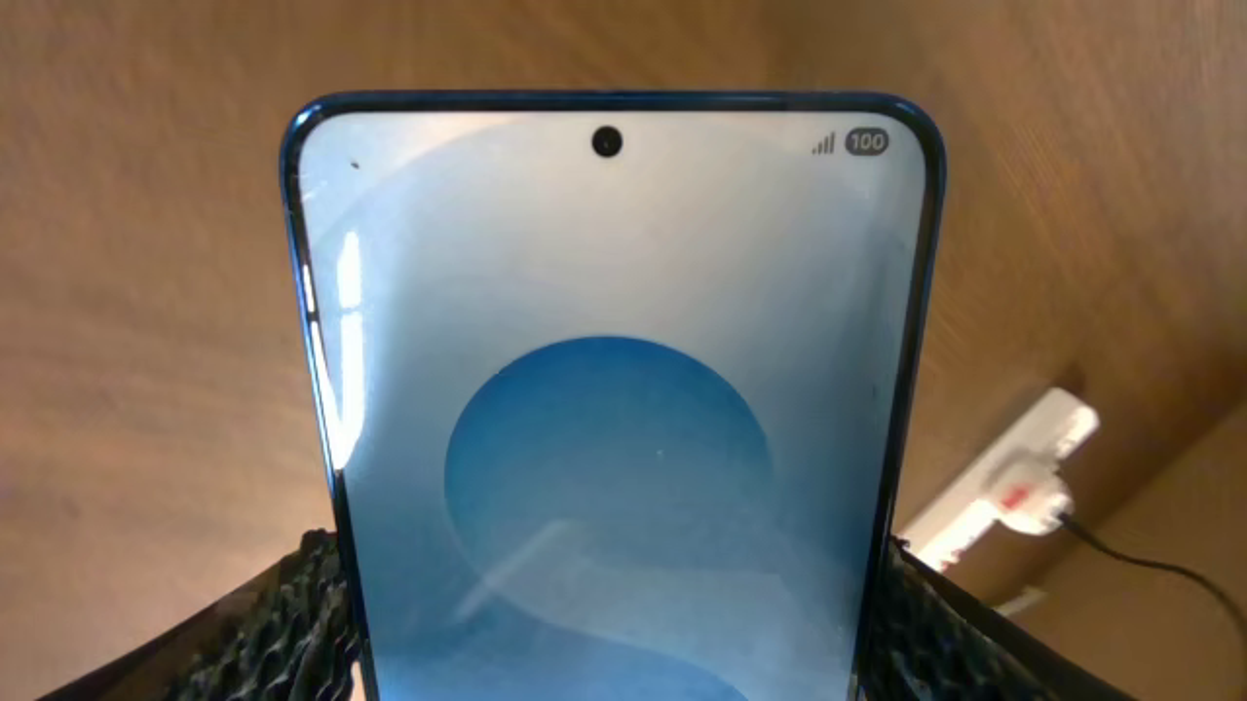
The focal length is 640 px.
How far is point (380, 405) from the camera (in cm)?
8.0
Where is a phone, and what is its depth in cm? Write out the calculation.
Pixel: (612, 271)
Edge pixels: (316, 396), (910, 396)
Apparent span = 910 - 316 = 594 px
True span ≈ 7.4 cm
Distance from the camera = focal length * true span / apparent span = 640 * 7.4 / 594 = 8.0 cm
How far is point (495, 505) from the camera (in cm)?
8.3
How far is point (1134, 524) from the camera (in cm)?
74.1
